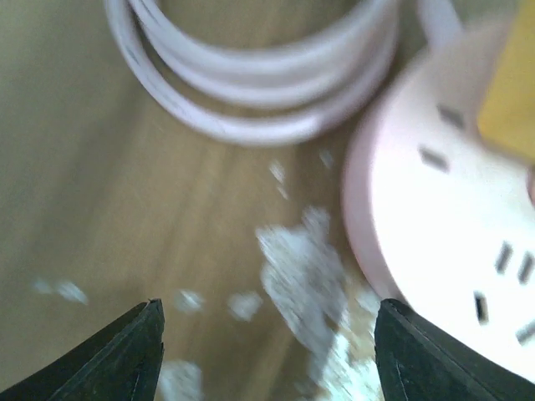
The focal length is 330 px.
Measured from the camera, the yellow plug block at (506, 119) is 7 centimeters away.
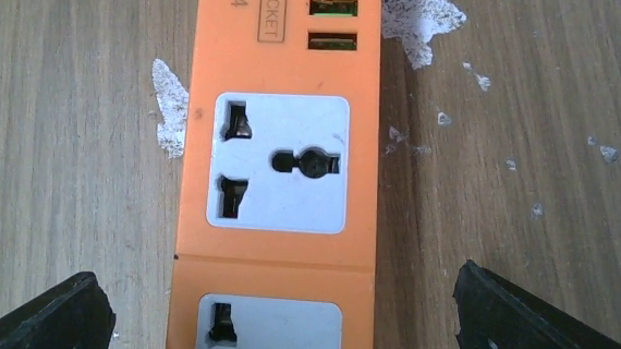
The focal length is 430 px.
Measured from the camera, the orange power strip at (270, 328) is 10 centimeters away.
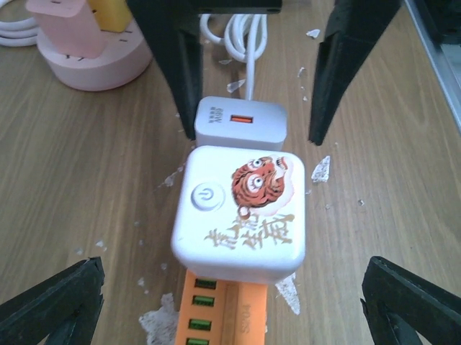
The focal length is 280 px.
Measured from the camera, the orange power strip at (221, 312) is 16 centimeters away.
